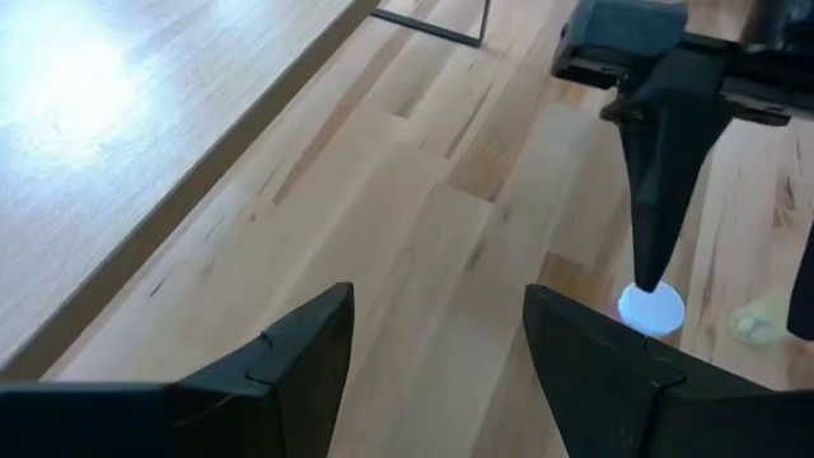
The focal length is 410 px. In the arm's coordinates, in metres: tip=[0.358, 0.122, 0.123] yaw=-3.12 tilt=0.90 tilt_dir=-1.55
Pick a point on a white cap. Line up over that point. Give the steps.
White cap: at (651, 311)
Going straight down, the gripper lands at: (430, 399)
Error right in the image ~ 0.099 m
Error up in the image ~ 0.025 m
Image right, in the arm's axes = (cos(yaw), sin(yaw)) = (cos(-3.12), sin(-3.12)) = (-1.000, -0.022)
Image up, in the arm's axes = (-sin(yaw), cos(yaw)) = (0.022, -1.000)
Move = error right * image right + error up * image up = 0.099 * (-1.000, -0.022) + 0.025 * (0.022, -1.000) = (-0.098, -0.027) m
Target = tip + move = (0.358, 0.122) + (-0.098, -0.027) = (0.260, 0.095) m
Distance to move = sqrt((-0.098)**2 + (-0.027)**2) = 0.102 m
Lined up before the move (within 0.02 m)? 0.102 >= 0.02, so no
